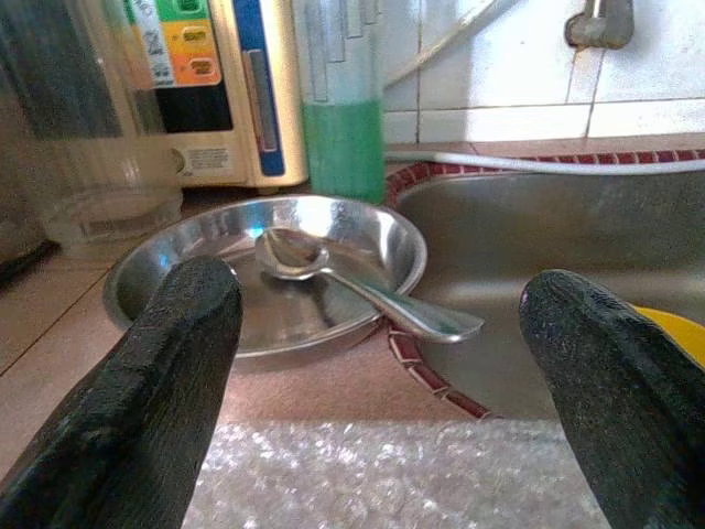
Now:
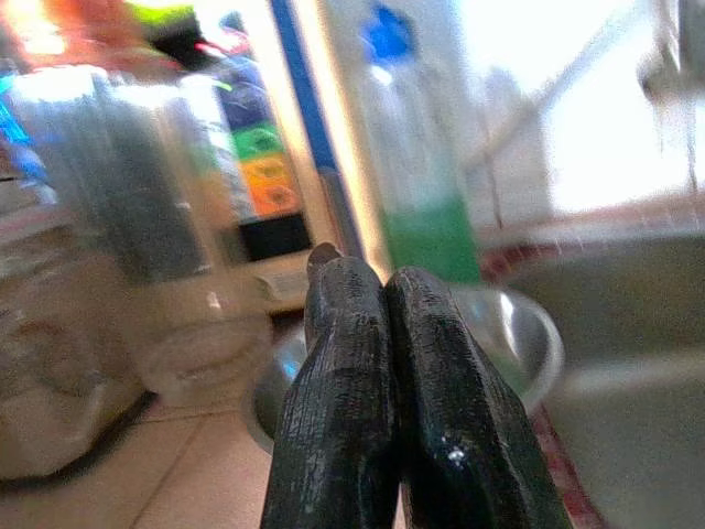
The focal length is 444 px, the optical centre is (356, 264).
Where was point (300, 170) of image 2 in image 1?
[223, 41]
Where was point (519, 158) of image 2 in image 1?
[444, 77]
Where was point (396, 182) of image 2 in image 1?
[317, 74]
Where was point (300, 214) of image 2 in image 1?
[220, 88]
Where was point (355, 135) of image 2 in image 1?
[283, 17]
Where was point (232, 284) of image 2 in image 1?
[145, 151]
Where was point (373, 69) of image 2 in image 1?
out of view
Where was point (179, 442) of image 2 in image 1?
[81, 288]
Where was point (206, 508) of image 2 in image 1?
[105, 338]
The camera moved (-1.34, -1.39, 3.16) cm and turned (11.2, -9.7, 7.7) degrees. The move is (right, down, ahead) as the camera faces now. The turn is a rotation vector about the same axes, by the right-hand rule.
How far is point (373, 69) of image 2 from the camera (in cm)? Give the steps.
Match in image 1: out of view, so can't triangulate
Estimated depth ~ 28.3 cm
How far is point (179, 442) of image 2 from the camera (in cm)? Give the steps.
Match in image 1: (81, 288)
Lens distortion: small
With the camera's turn undone = (81, 288) rotated by (-11.2, 9.7, -7.7) degrees = (179, 402)
Parallax in y = 402 - 442 = -40 px
Pixels from centre = 402 - 264 = 138 px
Depth = (focal length * move down - pixels from centre * move ahead) / parallax = (444 * (-1.39) - 138 * 3.16) / (-40) = (-617.16 - 436.08) / (-40) = -1053.24 / (-40) = 26.3 cm
